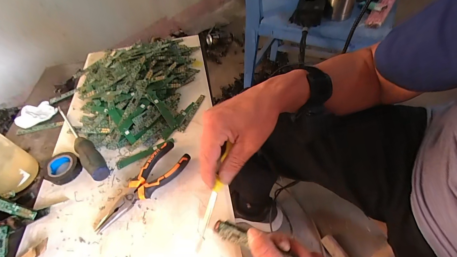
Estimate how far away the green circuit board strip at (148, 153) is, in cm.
39.1
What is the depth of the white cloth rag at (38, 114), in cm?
47.6
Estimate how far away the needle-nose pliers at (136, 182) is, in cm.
34.0
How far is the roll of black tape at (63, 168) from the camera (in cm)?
37.2
